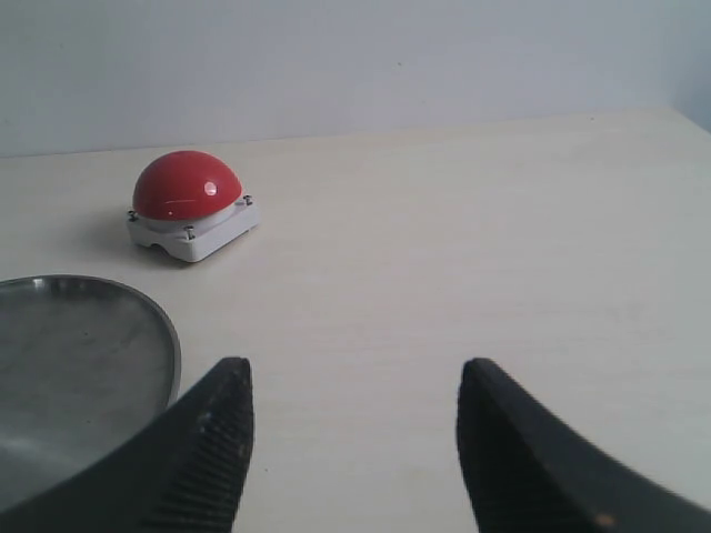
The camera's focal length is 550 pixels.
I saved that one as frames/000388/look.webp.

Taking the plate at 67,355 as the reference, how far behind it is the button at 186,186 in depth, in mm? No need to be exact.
63 mm
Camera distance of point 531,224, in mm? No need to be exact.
472 mm
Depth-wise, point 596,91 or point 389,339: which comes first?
point 389,339
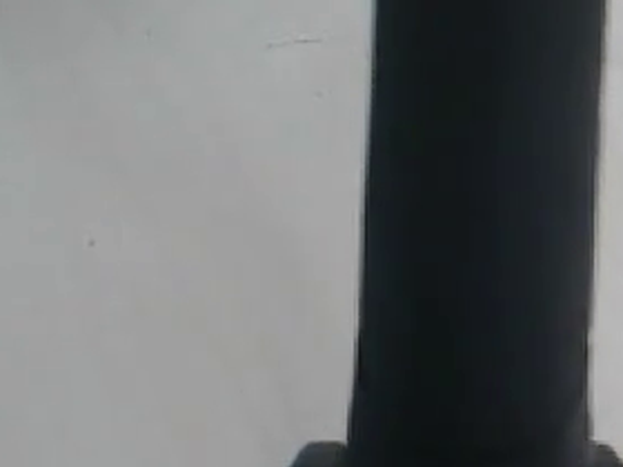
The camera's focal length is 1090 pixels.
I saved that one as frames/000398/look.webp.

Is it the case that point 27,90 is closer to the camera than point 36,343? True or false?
false
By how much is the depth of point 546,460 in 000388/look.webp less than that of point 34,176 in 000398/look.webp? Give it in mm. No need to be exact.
422 mm
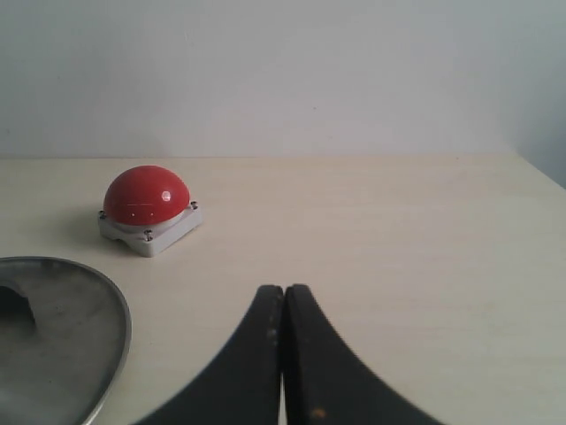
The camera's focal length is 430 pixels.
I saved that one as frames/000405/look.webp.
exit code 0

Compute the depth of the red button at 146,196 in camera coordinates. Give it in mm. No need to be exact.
441 mm
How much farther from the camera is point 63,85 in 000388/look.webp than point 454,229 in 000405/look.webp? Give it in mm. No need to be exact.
110 mm
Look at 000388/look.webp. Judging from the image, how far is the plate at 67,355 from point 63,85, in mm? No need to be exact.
370 mm
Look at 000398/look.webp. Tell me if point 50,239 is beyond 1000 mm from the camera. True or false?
false
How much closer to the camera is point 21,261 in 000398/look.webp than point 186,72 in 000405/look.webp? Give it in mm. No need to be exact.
141 mm
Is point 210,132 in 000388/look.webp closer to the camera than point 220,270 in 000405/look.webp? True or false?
false
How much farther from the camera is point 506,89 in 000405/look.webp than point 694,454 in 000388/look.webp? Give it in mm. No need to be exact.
349 mm
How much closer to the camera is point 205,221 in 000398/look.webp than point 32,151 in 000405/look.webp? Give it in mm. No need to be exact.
247 mm
